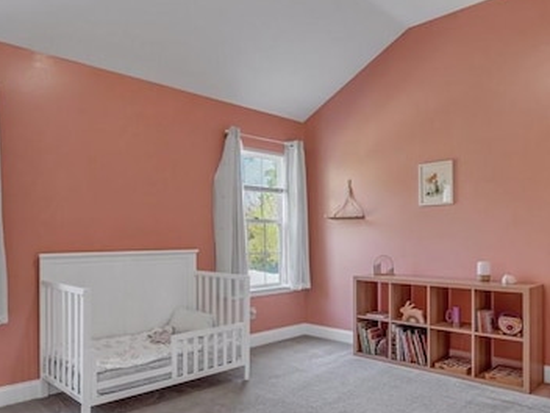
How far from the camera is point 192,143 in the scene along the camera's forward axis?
430 centimetres

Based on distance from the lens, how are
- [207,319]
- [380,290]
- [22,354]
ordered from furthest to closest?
[380,290] → [207,319] → [22,354]

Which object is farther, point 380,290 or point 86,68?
point 380,290

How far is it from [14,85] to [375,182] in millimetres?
3226

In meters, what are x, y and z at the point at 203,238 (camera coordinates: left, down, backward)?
(0.67, 0.30, -4.36)

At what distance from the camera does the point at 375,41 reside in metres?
4.58

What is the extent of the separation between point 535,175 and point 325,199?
1990mm

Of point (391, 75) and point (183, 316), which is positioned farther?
point (391, 75)

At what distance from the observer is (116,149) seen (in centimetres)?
372

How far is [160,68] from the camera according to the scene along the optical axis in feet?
12.7

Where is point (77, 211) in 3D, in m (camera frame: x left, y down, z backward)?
(1.48, 0.04, -3.45)

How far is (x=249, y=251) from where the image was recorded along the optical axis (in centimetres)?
487

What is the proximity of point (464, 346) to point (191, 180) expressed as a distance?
279cm

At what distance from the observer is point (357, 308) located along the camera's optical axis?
4444mm

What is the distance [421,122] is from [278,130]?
145 cm

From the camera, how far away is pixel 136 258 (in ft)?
12.3

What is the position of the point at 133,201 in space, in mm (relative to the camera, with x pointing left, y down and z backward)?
(1165, -40, -3814)

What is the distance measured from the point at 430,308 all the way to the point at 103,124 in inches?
120

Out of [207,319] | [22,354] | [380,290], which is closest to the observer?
[22,354]

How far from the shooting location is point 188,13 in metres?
3.44

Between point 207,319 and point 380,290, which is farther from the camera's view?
point 380,290

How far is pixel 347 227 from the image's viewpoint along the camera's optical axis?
16.2 feet

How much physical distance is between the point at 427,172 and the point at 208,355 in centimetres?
253
